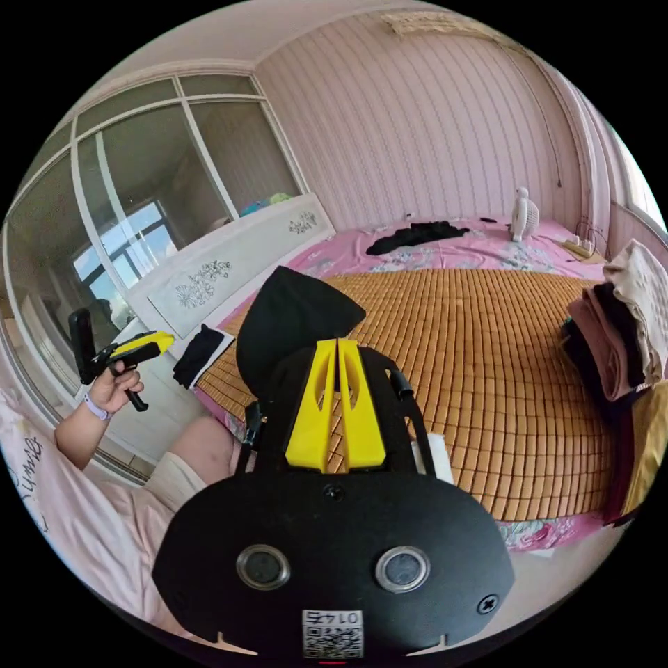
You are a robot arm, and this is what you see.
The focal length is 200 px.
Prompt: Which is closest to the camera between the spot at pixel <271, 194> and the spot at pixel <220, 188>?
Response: spot at pixel <220, 188>

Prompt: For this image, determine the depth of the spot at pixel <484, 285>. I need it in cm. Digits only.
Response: 59.8

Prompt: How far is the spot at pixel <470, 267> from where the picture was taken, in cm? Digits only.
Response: 72.3

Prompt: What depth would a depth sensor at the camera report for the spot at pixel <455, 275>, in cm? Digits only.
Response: 71.4

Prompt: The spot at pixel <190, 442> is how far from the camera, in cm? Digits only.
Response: 44.0

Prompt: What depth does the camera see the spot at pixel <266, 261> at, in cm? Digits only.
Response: 147.2

